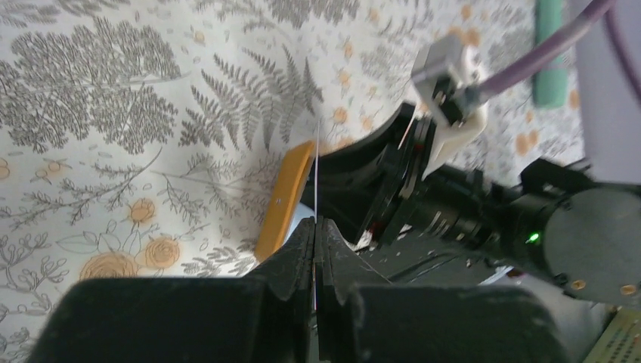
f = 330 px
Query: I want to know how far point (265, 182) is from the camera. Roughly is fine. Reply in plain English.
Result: About 32 cm.
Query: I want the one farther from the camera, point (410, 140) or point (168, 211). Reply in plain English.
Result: Point (168, 211) is further.
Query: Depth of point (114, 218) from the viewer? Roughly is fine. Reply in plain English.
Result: About 26 cm.
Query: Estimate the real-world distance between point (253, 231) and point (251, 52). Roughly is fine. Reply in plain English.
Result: approx 17 cm
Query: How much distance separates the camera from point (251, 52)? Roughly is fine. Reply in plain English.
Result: Around 31 cm.
